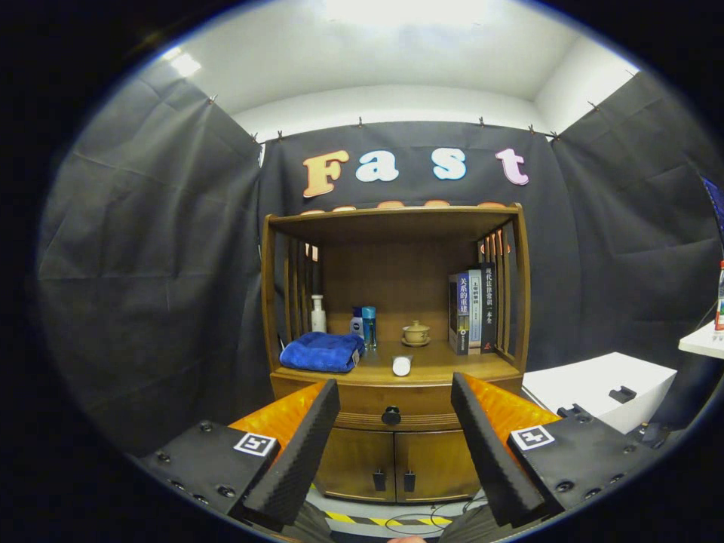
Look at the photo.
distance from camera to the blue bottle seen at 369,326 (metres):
0.731
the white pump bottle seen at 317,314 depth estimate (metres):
0.752
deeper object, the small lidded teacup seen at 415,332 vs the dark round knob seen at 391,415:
small lidded teacup
